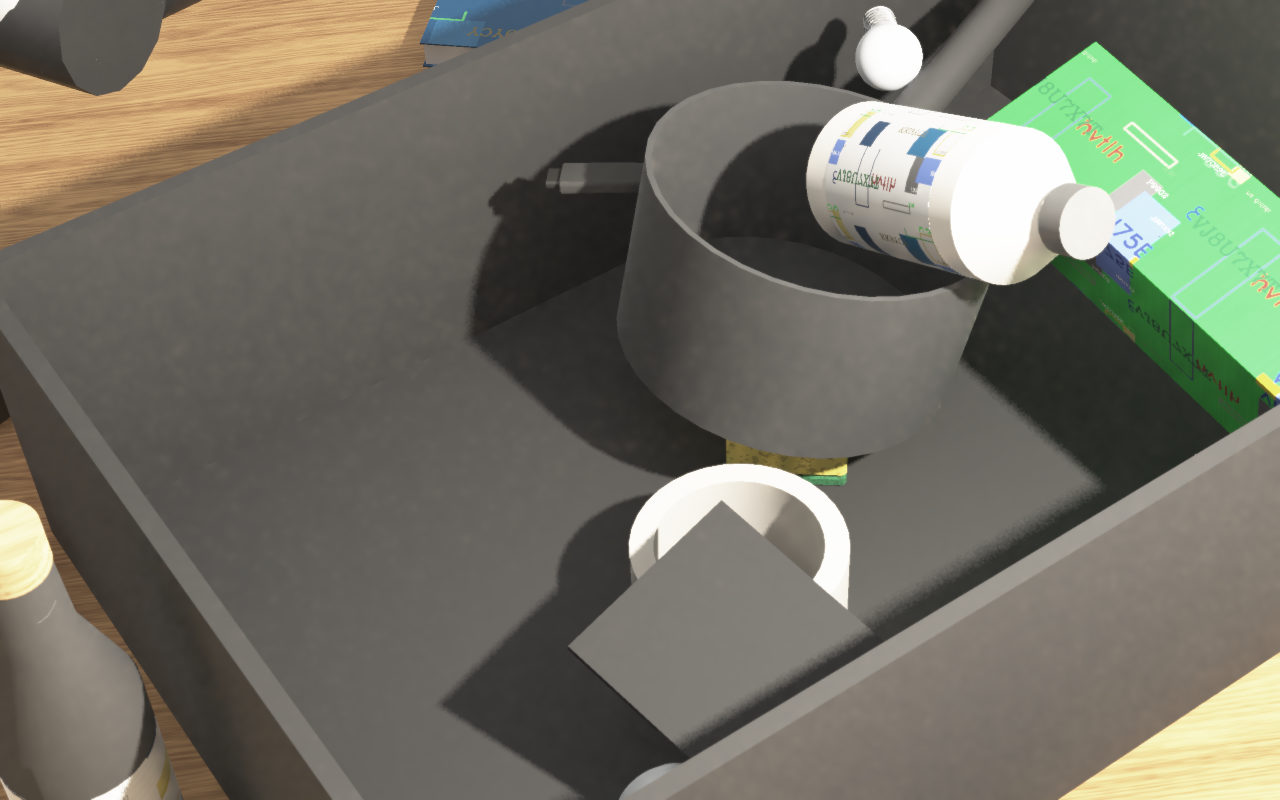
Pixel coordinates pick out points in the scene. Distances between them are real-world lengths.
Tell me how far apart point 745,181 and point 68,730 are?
0.46 metres

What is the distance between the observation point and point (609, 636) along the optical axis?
0.86 m

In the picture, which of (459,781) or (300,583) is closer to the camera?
(459,781)

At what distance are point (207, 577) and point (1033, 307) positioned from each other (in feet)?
1.46

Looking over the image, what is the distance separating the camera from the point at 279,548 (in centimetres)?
100.1

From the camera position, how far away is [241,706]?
0.77m

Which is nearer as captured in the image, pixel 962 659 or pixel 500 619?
pixel 962 659

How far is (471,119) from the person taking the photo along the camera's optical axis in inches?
39.79

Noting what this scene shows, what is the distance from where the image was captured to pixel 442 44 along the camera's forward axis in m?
1.26

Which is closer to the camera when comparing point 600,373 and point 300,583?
point 300,583

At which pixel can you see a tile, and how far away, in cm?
(719, 634), 86.5 cm

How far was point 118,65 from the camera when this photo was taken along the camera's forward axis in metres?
1.03

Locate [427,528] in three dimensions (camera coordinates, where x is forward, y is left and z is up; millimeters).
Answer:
(1006, 102, -62)

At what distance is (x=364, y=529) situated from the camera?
1007mm

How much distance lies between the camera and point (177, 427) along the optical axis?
3.331 ft

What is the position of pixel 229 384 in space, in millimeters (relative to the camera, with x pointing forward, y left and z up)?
(1019, 199, 8)

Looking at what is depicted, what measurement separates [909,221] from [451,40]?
448 millimetres

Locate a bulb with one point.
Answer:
(887, 51)

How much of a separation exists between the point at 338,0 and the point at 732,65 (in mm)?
345
